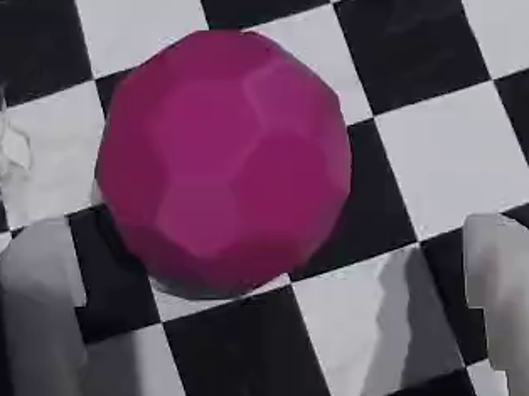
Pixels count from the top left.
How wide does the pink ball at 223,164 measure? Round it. Approximately 3 centimeters
